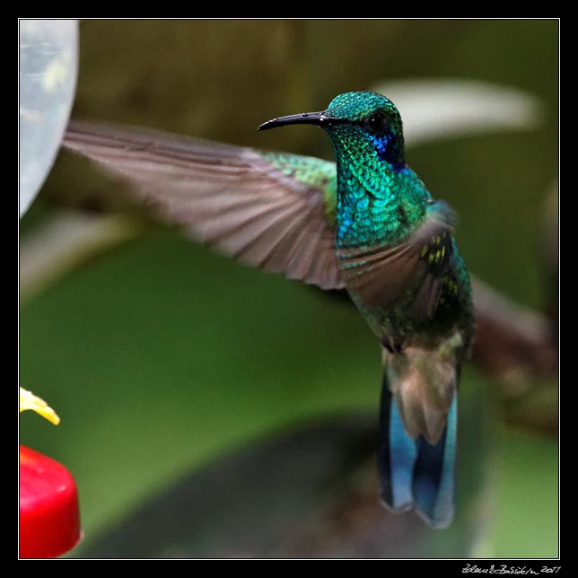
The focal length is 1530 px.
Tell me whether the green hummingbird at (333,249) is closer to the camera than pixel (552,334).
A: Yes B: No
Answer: A
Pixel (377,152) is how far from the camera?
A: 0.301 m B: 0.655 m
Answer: A
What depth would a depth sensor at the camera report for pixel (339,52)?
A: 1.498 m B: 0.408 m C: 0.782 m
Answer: B
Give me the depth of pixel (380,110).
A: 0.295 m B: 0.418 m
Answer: A
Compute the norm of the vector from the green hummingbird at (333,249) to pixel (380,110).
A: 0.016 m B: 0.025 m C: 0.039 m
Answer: C
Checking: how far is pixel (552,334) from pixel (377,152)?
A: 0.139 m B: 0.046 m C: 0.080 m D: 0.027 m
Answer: A
